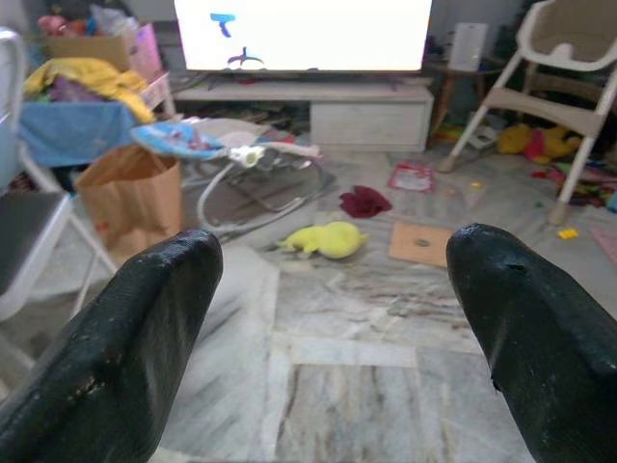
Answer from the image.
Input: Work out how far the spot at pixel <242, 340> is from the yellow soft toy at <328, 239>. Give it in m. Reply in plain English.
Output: The vector from the spot at pixel <242, 340> to the yellow soft toy at <328, 239> has a length of 0.435 m.
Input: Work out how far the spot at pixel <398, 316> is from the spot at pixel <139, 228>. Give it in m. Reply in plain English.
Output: The vector from the spot at pixel <398, 316> to the spot at pixel <139, 228> has a length of 0.822 m.
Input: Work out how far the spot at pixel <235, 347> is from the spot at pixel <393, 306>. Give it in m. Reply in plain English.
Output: The vector from the spot at pixel <235, 347> to the spot at pixel <393, 306> has a length of 0.459 m.
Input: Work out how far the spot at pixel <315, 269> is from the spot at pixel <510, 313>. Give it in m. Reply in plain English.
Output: The vector from the spot at pixel <315, 269> to the spot at pixel <510, 313> has a length of 1.206 m.
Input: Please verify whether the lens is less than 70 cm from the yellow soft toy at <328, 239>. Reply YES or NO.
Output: NO
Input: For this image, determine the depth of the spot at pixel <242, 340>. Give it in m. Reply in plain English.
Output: In this image, the depth of the spot at pixel <242, 340> is roughly 1.048 m.
